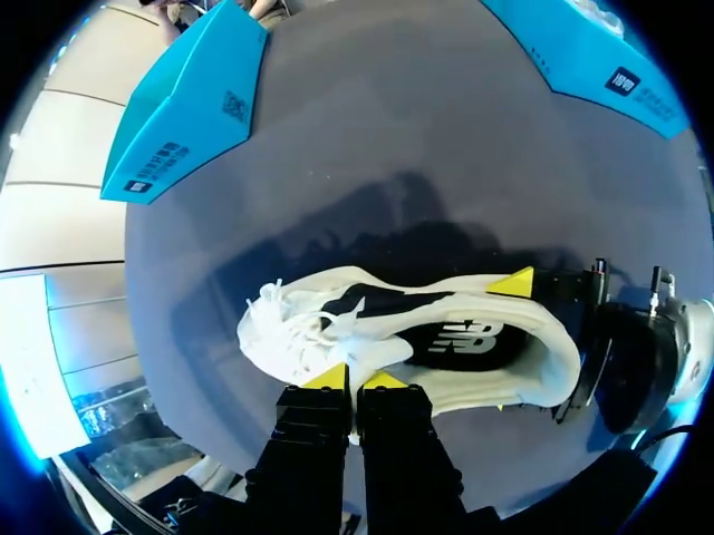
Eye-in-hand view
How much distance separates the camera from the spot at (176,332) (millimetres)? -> 349 mm.
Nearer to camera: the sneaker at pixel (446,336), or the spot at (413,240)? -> The sneaker at pixel (446,336).
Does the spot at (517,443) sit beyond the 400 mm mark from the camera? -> No.
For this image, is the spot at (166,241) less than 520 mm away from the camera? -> Yes.
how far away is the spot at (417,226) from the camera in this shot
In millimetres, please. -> 211 mm.
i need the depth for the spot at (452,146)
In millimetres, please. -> 193 mm.
